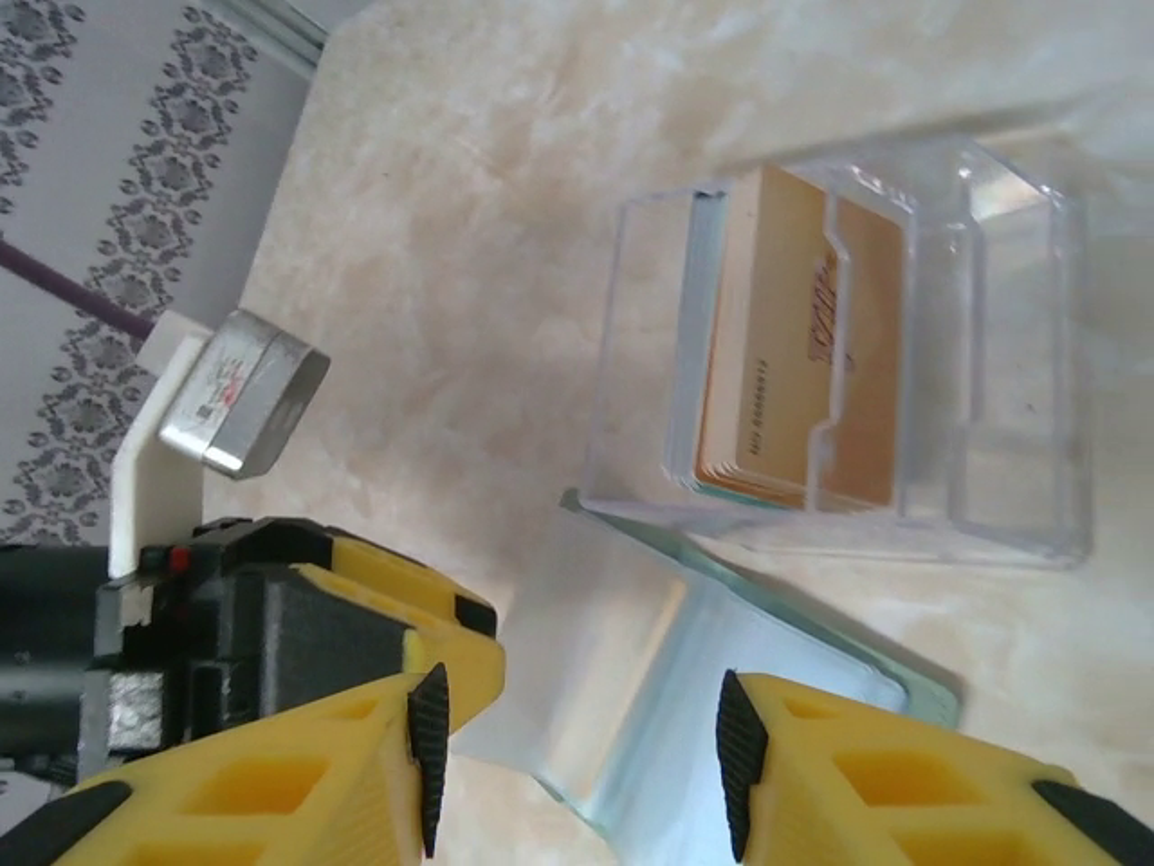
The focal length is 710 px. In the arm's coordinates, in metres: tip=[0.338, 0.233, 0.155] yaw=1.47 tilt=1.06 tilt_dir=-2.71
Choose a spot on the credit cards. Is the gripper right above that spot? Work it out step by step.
Credit cards: pixel (794, 352)
Spot straight below the gripper: (932, 723)
Offset right in the image ≈ 0.001 m
Offset up in the image ≈ 0.090 m
Image right, in the arm's axes = (cos(yaw), sin(yaw)) = (cos(1.47), sin(1.47)) = (0.101, 0.995)
Image up, in the arm's axes = (-sin(yaw), cos(yaw)) = (-0.995, 0.101)
Move = offset right × image right + offset up × image up = 0.001 × (0.101, 0.995) + 0.090 × (-0.995, 0.101) = (-0.089, 0.010) m
New position = tip + move = (0.338, 0.233) + (-0.089, 0.010) = (0.249, 0.243) m
Distance to move = √((-0.089)² + 0.010²) = 0.090 m
Lined up (within 0.02 m)? 0.090 ≥ 0.02, so no
